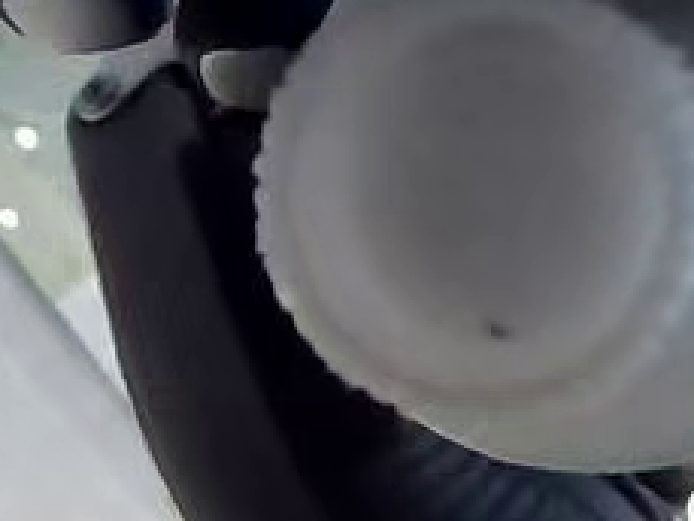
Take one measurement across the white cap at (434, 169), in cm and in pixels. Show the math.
Actual size ≈ 4.0 cm
Opposite edges: (280, 92), (689, 297)
Size in pixels = √((689 − 280)² + (297 − 92)²) = 457 px
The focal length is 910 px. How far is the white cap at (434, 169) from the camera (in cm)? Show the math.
Distance = focal length × actual size ÷ size in pixels = 910 × 4.0 ÷ 457 = 8.0 cm
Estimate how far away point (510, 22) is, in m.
0.072
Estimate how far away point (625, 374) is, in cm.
7.3
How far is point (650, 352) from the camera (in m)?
0.072
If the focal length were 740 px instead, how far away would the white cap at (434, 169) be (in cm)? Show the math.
Distance = focal length × actual size ÷ size in pixels = 740 × 4.0 ÷ 457 = 6.5 cm
